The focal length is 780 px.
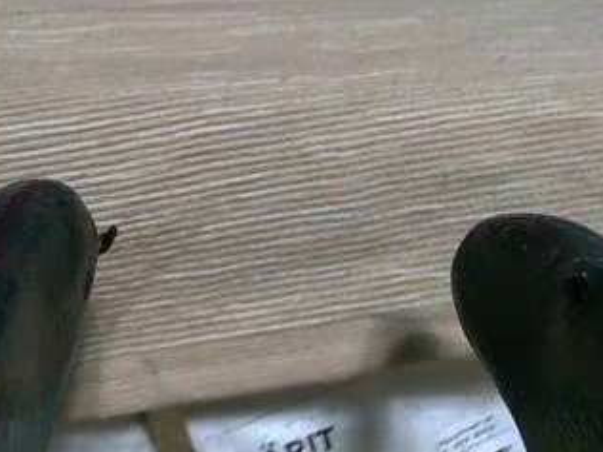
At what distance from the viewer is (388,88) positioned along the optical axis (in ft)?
0.433

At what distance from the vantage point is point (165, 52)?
13.8cm

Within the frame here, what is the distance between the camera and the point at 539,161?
0.134m

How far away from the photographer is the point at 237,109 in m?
0.124

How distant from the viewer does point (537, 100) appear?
135 mm

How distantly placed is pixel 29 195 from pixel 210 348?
0.054 meters

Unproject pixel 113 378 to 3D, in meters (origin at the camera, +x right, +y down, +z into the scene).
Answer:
(-0.033, 0.026, 0.133)

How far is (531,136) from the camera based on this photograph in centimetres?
13.3

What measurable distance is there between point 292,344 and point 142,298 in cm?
2.8

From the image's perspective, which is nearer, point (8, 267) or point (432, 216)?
point (8, 267)

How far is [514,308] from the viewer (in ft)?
0.306

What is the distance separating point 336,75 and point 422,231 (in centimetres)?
3.1

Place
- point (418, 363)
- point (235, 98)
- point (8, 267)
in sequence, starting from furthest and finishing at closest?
point (418, 363), point (235, 98), point (8, 267)

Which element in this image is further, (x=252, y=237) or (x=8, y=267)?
(x=252, y=237)

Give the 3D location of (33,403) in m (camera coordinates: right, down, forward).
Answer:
(-0.027, 0.018, 0.075)

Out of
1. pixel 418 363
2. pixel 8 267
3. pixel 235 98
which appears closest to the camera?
pixel 8 267

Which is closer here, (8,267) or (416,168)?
(8,267)

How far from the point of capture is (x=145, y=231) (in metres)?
0.124

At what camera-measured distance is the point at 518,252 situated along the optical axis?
9.3cm

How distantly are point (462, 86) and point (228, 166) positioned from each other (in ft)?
0.143

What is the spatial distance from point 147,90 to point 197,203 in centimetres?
2.0

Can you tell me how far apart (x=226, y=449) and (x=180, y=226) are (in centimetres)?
5.2

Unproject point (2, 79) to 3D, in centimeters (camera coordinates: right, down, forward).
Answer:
(-5.0, -2.4, 12.3)
